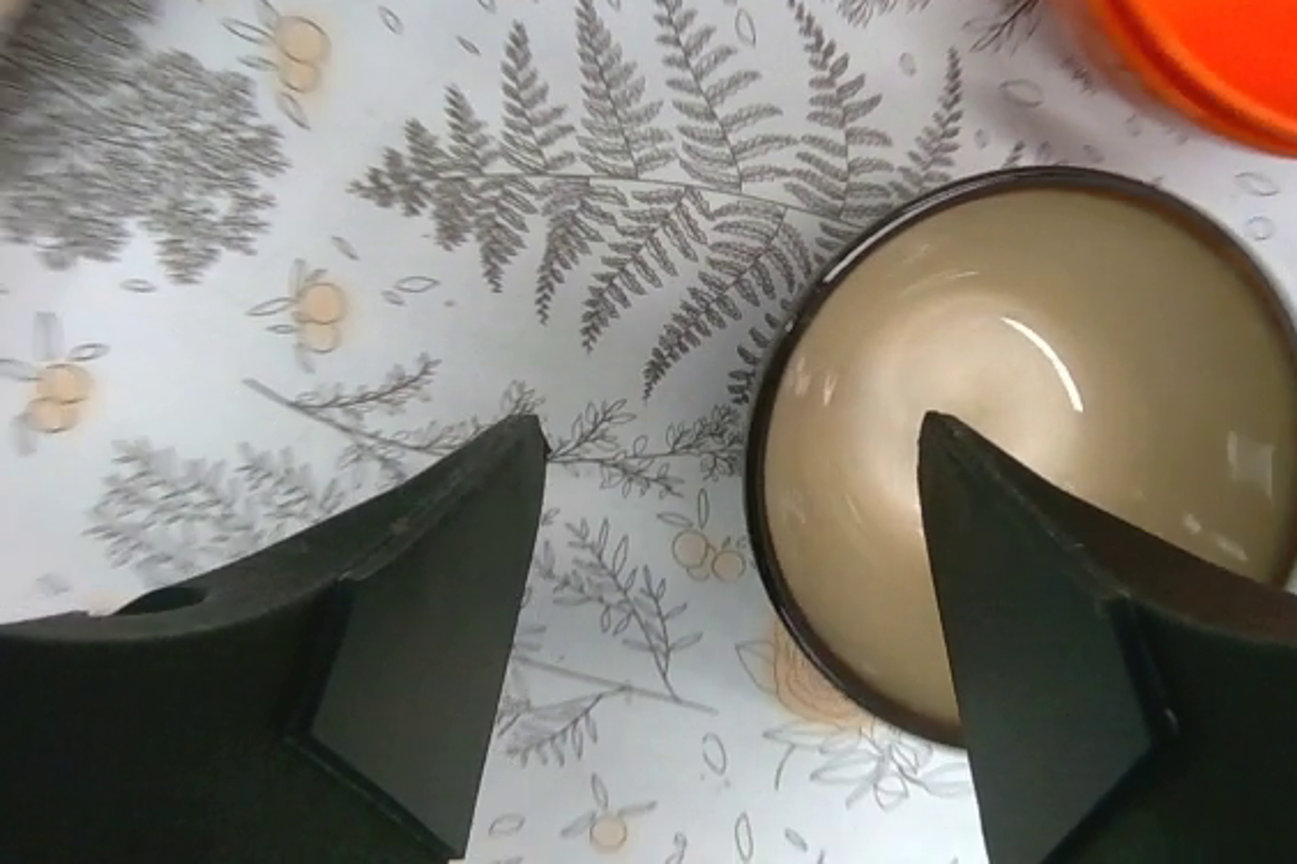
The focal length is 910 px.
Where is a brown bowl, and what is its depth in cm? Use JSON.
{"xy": [1037, 427], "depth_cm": 22.5}
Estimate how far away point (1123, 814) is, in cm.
7.3
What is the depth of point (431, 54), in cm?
20.7
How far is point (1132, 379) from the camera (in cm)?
19.3
